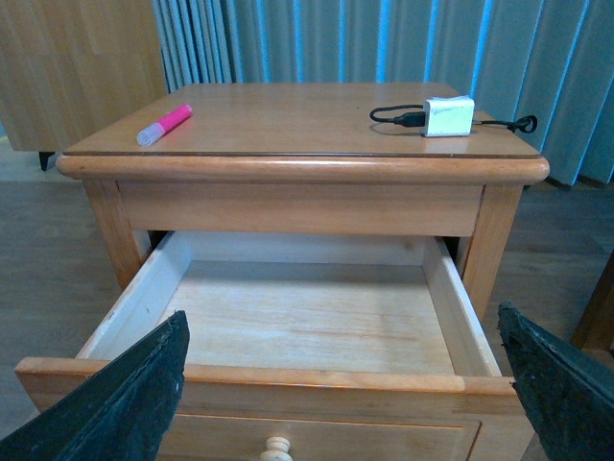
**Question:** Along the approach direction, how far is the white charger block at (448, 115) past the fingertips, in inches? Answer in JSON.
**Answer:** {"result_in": 12.6}

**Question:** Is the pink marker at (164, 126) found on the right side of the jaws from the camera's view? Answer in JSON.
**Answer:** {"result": false}

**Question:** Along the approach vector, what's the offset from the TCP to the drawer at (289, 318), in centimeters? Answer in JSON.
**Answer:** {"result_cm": 26.8}

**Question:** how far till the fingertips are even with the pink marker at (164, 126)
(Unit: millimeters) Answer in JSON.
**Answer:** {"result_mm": 352}

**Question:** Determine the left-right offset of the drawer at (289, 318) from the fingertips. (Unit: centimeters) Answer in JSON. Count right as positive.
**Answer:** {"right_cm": -3.1}

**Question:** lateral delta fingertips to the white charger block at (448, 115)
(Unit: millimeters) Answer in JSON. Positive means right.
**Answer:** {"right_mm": 134}

